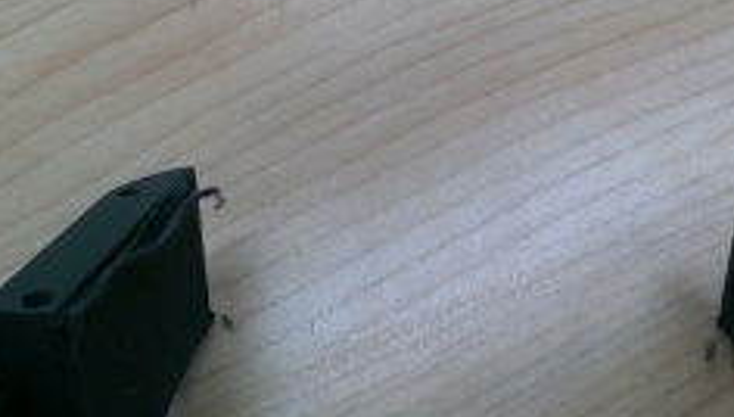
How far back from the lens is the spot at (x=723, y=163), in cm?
11.2 cm
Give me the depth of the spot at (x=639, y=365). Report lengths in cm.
9.8 cm
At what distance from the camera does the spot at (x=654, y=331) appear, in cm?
10.0 cm
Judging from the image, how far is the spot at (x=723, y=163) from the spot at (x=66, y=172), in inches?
4.4 in
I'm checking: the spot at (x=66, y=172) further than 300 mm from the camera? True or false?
false
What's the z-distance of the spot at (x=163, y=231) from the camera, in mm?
80 mm
